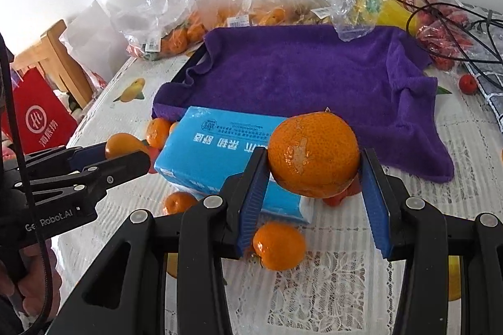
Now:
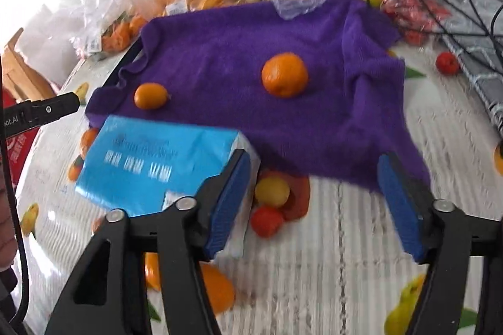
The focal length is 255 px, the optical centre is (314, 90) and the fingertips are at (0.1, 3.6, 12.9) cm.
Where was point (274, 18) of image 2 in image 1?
[328, 39]
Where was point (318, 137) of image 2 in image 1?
[370, 133]
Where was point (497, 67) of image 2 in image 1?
out of view
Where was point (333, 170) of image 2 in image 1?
[384, 157]
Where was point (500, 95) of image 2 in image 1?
out of view
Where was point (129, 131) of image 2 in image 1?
[219, 118]
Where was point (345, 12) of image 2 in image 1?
[388, 39]
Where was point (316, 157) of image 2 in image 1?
[370, 147]
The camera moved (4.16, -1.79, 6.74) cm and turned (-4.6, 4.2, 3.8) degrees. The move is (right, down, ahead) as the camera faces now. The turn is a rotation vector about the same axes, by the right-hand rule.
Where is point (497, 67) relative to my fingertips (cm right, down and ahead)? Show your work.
Match in image 1: out of view, so can't triangulate
Depth by eye ≈ 22.5 cm
Right of the camera ≈ 19.9 cm
Down from the camera ≈ -2.5 cm
Offset = (right, down, depth) − fingertips = (19.9, -2.5, 22.5) − (0.1, 3.6, 12.9) = (19.8, -6.1, 9.6) cm
Between the fingers? no
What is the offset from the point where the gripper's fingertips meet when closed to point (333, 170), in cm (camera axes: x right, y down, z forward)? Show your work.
Match in image 1: (384, 157)
Lens distortion: small
Without the rotation = (384, 157) rotated by (4.6, -4.2, -3.8) degrees = (367, 131)
Disparity in y = 131 − 170 = -39 px
Pixels from centre = 131 − 90 = 41 px
Depth = (focal length × move down − pixels from centre × move ahead) ÷ disparity = (255 × (-1.79) − 41 × 6.74) ÷ (-39) = (-456.45 − 276.34) ÷ (-39) = -732.79 ÷ (-39) = 18.8 cm
Right of the camera ≈ 1.5 cm
Down from the camera ≈ 6.1 cm
Offset = (right, down, depth) − fingertips = (1.5, 6.1, 18.8) − (0.1, 3.6, 12.9) = (1.4, 2.5, 5.9) cm
Between the fingers? no
